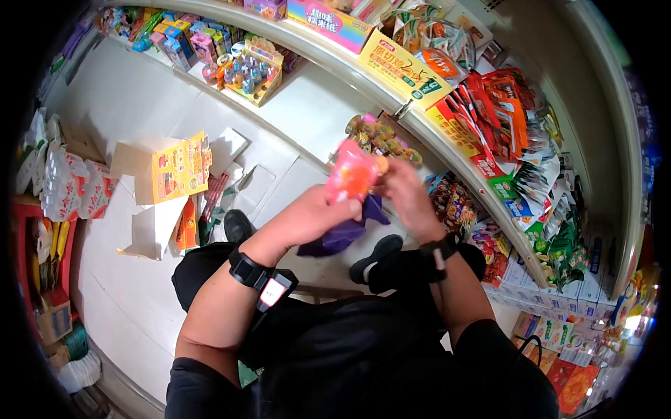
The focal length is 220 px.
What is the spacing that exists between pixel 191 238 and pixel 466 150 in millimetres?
920

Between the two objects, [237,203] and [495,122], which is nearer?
[495,122]

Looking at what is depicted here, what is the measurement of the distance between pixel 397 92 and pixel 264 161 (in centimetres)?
63.2

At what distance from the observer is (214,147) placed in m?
0.748

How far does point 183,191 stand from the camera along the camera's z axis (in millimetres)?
632

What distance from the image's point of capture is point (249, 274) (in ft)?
0.844

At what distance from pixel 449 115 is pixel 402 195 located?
0.169 metres

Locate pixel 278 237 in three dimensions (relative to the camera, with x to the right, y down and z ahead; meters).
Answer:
(-0.080, 0.031, 0.270)

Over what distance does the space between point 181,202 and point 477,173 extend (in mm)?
901

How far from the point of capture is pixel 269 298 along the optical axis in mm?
261

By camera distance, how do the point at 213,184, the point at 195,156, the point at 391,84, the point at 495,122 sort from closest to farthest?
the point at 495,122 → the point at 391,84 → the point at 195,156 → the point at 213,184

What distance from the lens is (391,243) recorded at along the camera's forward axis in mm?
886

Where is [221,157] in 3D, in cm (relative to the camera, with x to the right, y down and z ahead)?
(-47.7, -22.4, 74.5)

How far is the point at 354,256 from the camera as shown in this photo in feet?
3.034

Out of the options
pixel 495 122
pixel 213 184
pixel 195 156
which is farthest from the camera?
pixel 213 184

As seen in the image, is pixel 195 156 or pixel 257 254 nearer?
pixel 257 254

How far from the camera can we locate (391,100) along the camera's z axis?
13.91 inches

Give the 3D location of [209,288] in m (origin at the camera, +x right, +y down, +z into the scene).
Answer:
(-0.181, 0.103, 0.245)

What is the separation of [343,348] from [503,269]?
962 millimetres

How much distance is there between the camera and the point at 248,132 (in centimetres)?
82.6

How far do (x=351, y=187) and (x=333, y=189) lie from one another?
0.023 metres

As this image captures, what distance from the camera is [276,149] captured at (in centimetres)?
84.2
